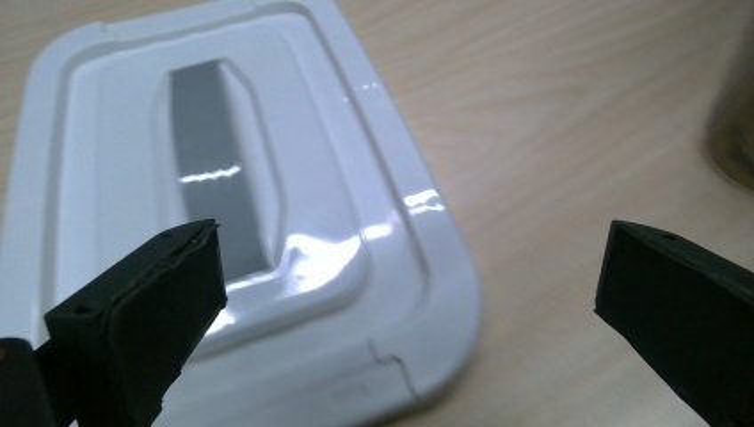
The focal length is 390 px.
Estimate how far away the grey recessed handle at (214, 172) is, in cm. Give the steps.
Physical size ~ 3.0 cm
Edges: (178, 181), (242, 166)
Apparent size = sqrt((242 - 178)**2 + (181 - 166)**2) = 66 px
Distance = focal length * physical size / apparent size = 390 * 3.0 / 66 = 17.7 cm
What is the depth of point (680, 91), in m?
0.20
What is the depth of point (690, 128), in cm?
18.9
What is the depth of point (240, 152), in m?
0.18
